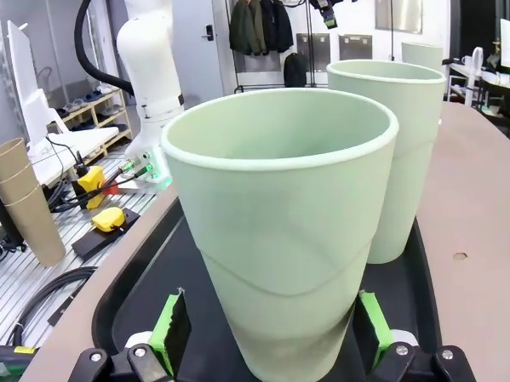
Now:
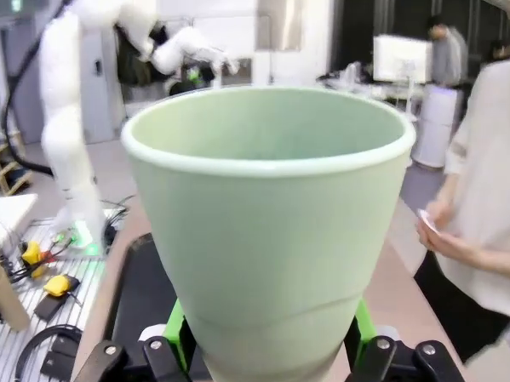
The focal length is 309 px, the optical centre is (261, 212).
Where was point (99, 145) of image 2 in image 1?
hidden
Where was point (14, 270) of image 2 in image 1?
[67, 197]
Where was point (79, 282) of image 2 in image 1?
[137, 219]
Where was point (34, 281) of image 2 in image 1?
[88, 212]
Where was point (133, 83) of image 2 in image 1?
[246, 51]
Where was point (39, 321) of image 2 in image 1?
[75, 258]
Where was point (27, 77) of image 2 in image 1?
hidden
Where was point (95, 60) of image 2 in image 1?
[206, 24]
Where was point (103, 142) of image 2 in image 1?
hidden
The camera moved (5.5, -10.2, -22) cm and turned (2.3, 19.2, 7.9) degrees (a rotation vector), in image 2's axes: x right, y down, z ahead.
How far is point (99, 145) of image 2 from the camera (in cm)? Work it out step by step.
Match in image 1: hidden, so can't triangulate
Estimated depth ≈ 375.4 cm
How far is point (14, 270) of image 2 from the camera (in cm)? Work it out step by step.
Match in image 1: (67, 197)
Lens distortion: too large to triangulate
Estimated depth ≈ 69.1 cm
